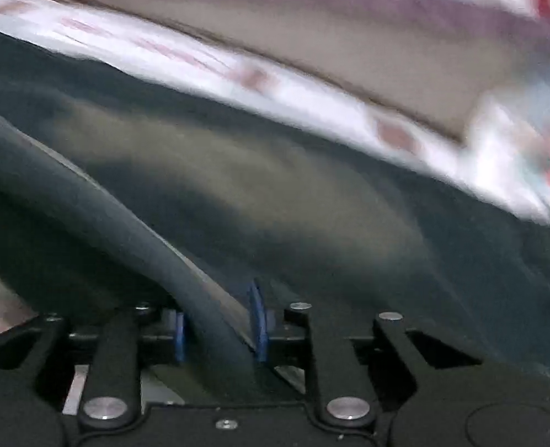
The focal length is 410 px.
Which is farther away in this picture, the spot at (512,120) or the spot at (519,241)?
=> The spot at (512,120) lies farther out.
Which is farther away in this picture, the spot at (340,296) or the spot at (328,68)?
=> The spot at (328,68) lies farther out.
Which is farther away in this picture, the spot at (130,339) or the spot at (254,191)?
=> The spot at (254,191) lies farther out.
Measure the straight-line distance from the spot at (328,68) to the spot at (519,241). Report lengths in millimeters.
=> approx 335 mm
